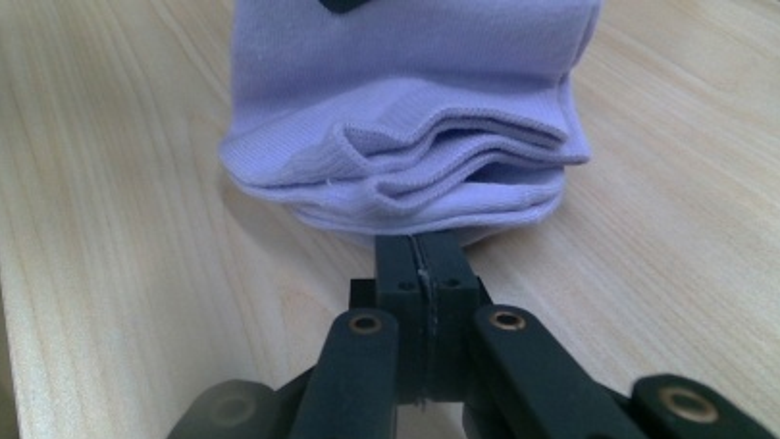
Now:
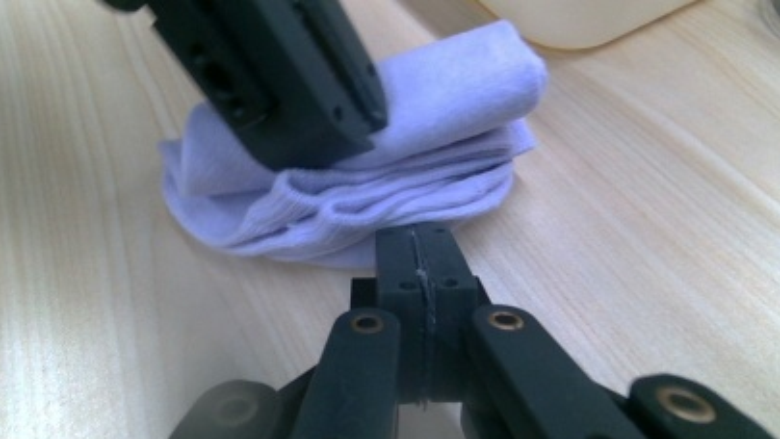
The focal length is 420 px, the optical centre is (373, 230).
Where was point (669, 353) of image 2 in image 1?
[612, 179]
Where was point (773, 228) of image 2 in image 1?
[692, 93]
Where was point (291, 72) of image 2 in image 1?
out of view
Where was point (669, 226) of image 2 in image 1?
[611, 97]
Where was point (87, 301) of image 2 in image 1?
[137, 177]
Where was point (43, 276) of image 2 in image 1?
[98, 163]
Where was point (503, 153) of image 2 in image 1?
moved
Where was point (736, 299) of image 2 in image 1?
[663, 141]
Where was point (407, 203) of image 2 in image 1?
moved
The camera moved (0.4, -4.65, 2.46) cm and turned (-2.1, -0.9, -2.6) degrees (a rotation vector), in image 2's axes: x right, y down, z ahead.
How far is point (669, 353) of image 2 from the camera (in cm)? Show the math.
Same point in image 1: (612, 179)
Lens distortion: small
With the camera's turn undone = (612, 179) rotated by (2.1, 0.9, 2.6) degrees = (624, 174)
Shift in y = 174 - 353 = -179 px
Pixels from centre = 174 - 230 = -56 px
Depth = (focal length * move down - pixels from centre * move ahead) / shift = (420 * (-4.65) - (-56) * 2.46) / (-179) = (-1953 - (-137.76)) / (-179) = -1815.24 / (-179) = 10.1 cm
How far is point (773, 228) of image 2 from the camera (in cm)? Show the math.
Same point in image 1: (692, 93)
Lens distortion: small
With the camera's turn undone = (692, 93) rotated by (2.1, 0.9, 2.6) degrees = (713, 89)
Shift in y = 89 - 228 = -139 px
Pixels from centre = 89 - 230 = -141 px
Depth = (focal length * move down - pixels from centre * move ahead) / shift = (420 * (-4.65) - (-141) * 2.46) / (-139) = (-1953 - (-346.86)) / (-139) = -1606.14 / (-139) = 11.6 cm
